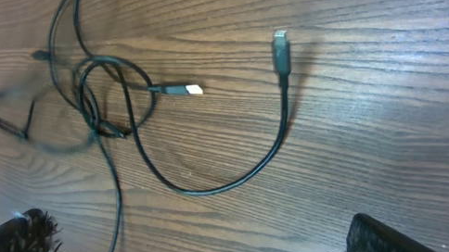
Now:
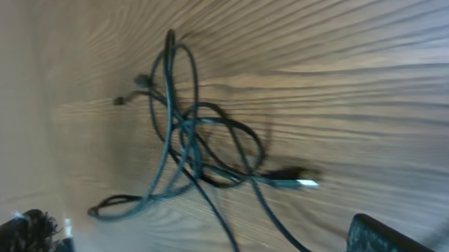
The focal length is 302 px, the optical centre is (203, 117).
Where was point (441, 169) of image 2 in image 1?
[268, 116]
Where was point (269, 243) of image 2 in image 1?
[146, 185]
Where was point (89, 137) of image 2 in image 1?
out of view
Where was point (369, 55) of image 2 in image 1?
[236, 31]
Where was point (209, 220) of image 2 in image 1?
[95, 170]
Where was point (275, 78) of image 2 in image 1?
[170, 43]
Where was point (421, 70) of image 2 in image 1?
[265, 46]
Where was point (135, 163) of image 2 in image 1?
[27, 118]
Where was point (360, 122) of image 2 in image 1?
[224, 82]
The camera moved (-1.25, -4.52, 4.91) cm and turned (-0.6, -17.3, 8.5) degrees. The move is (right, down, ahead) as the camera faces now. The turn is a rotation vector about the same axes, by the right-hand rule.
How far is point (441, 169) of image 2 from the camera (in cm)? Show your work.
In image 1: (268, 116)
Lens distortion: small
Corrected for the turn = (268, 116) rotated by (0.6, 17.3, -8.5) degrees = (372, 94)
Shift in y = 94 - 169 = -75 px
Pixels from centre = 94 - 117 = -23 px
Depth = (focal length * move down - pixels from centre * move ahead) / shift = (302 * (-4.52) - (-23) * 4.91) / (-75) = (-1365.04 - (-112.93)) / (-75) = -1252.11 / (-75) = 16.7 cm
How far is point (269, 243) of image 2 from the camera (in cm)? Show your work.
In image 1: (146, 185)
Lens distortion: small
Corrected for the turn = (146, 185) rotated by (0.6, 17.3, -8.5) degrees = (248, 182)
Shift in y = 182 - 243 = -61 px
Pixels from centre = 182 - 117 = 65 px
Depth = (focal length * move down - pixels from centre * move ahead) / shift = (302 * (-4.52) - 65 * 4.91) / (-61) = (-1365.04 - 319.15) / (-61) = -1684.19 / (-61) = 27.6 cm
